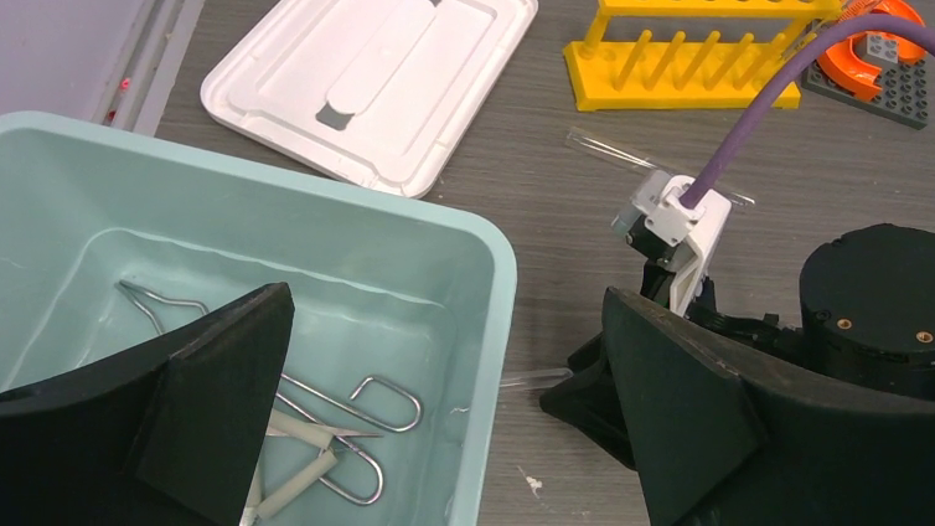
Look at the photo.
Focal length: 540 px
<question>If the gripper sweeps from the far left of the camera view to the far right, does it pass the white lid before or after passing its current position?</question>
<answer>before</answer>
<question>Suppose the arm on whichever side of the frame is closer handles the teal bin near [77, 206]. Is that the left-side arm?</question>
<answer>yes</answer>
